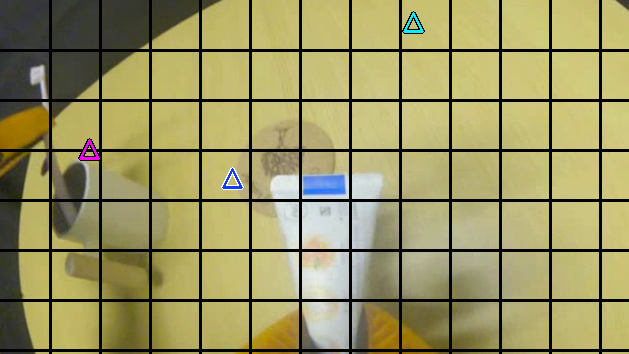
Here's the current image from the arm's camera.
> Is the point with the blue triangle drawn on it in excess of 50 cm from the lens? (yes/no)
No.
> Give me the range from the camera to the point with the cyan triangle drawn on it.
About 29.9 cm.
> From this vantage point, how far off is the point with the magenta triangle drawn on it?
About 43.4 cm.
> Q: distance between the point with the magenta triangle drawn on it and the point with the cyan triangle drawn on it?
About 52.7 cm.
